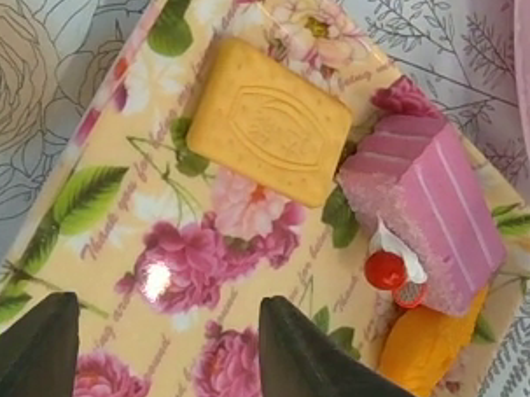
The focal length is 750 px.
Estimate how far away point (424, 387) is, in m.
0.281
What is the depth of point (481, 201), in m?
0.261
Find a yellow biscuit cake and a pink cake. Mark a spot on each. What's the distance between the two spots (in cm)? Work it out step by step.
Yellow biscuit cake: pixel (266, 119), depth ≈ 22.5 cm
Pink cake: pixel (429, 198), depth ≈ 24.4 cm
Offset across the image ≈ 6.0 cm
Depth offset = 24.4 - 22.5 = 1.9 cm
Total distance = √(offset across the image² + depth offset²) = √(6.0² + 1.9²) = 6.3 cm
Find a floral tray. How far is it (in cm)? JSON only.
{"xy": [205, 242], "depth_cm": 23.2}
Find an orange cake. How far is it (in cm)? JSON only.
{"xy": [429, 343], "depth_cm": 27.5}
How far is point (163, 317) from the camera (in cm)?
22.8
